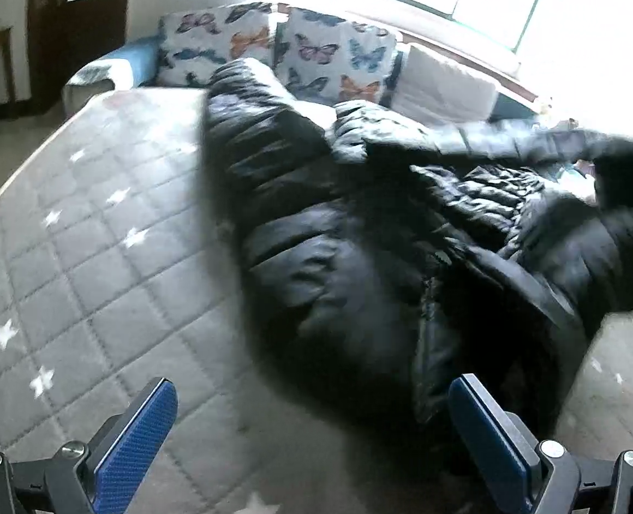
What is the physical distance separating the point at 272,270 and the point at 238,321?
52mm

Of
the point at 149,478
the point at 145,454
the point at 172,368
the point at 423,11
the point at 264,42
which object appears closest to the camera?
the point at 145,454

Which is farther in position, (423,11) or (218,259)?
(423,11)

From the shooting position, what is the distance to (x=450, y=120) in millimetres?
1733

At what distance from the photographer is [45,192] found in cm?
30.2

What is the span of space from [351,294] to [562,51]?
8.864ft

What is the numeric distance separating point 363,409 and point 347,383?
0.02 metres

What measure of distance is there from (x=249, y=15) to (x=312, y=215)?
5.740 ft

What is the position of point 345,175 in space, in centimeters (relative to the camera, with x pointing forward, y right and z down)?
(30.4, 2.6, -7.5)

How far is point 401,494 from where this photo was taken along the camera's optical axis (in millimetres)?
184

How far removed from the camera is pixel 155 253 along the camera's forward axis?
11.06 inches

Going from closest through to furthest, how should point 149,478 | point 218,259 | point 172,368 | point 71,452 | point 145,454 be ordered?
point 71,452 < point 145,454 < point 149,478 < point 172,368 < point 218,259

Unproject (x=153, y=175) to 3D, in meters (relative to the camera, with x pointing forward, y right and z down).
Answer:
(0.358, -0.191, -0.099)

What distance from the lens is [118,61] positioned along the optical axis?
1.06 meters

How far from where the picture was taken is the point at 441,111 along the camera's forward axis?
1710 mm

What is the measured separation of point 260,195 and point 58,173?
0.937 feet

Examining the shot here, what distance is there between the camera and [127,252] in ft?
0.90

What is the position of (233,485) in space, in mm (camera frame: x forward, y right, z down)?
(169, -52, 140)

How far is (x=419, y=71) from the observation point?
1621mm

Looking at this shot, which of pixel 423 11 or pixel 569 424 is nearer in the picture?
pixel 569 424

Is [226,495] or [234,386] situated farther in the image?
[234,386]

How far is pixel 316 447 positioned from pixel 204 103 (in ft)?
1.75

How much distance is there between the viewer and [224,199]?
1.150ft
